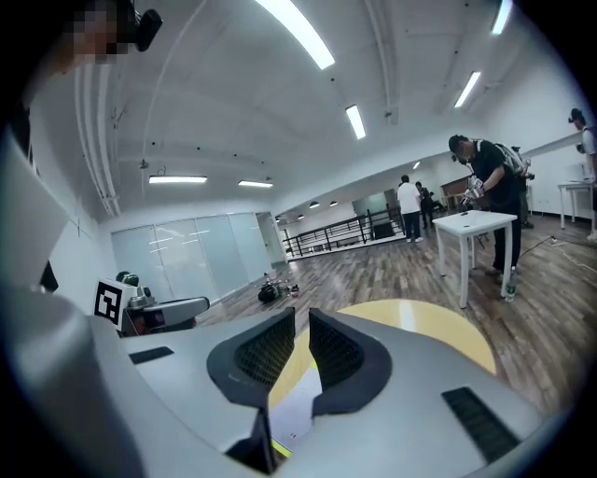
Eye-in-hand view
the spot at (431,273) range from camera (meters) ... 1.6
depth gap the spot at (277,218) vs the spot at (406,130) (meters) ... 3.3
the spot at (312,128) behind the spot at (240,310) (depth) (meters) ... 0.6
the spot at (234,219) z-depth (meters) ... 4.4
real distance the spot at (277,218) to the spot at (312,128) (meters) ... 3.9
